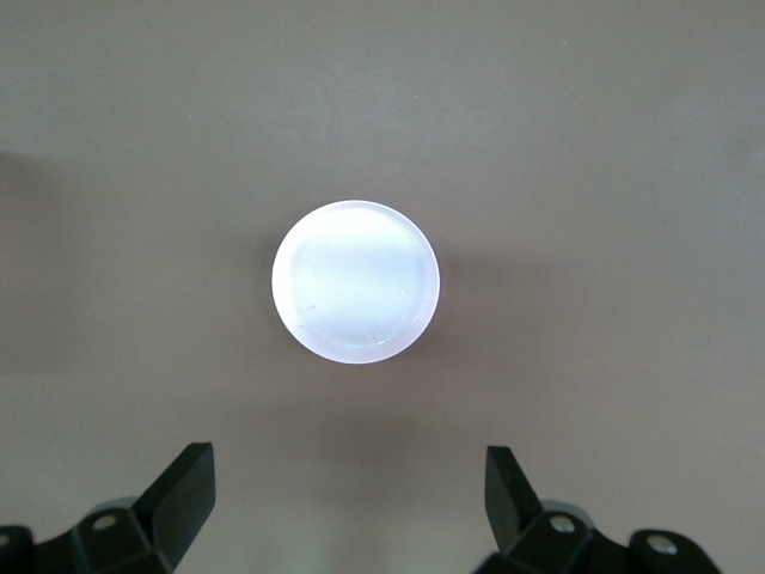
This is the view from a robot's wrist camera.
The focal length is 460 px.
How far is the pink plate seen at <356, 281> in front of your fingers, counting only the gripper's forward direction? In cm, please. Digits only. 36.5
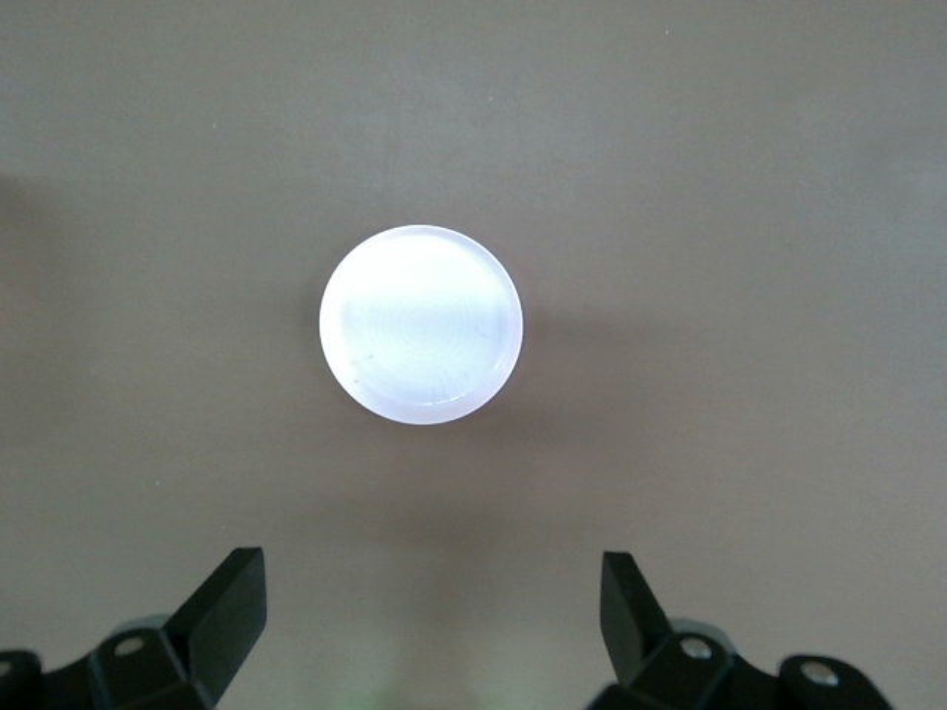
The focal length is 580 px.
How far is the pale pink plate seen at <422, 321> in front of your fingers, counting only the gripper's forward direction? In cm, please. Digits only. 38.0
